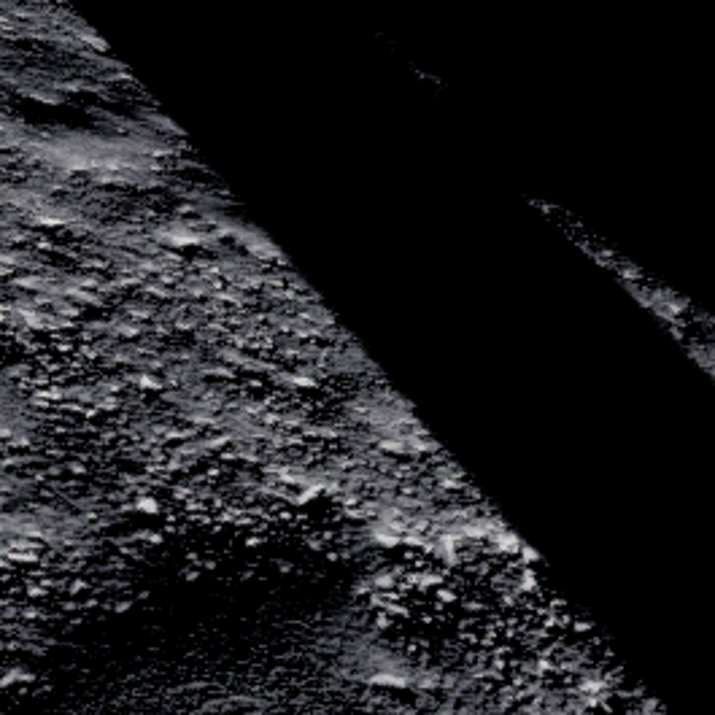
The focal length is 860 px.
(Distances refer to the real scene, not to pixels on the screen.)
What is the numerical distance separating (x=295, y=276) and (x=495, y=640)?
1.75 m

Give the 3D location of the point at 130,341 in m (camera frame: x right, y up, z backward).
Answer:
(-0.74, 0.05, -2.67)

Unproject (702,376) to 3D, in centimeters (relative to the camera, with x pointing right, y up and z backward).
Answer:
(175, -9, -500)

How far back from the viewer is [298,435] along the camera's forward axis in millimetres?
2722

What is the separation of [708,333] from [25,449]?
464 centimetres

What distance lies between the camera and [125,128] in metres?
4.07

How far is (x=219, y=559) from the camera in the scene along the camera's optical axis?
2130mm

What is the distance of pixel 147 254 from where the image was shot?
3.17 metres

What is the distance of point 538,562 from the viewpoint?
2824 mm

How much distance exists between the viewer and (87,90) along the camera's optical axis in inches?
167

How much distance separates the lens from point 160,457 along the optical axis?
2314 millimetres

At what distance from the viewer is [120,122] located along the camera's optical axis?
4100mm

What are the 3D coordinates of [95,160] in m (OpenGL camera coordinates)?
(-1.16, 0.87, -3.63)

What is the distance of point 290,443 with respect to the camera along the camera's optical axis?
2.67 m
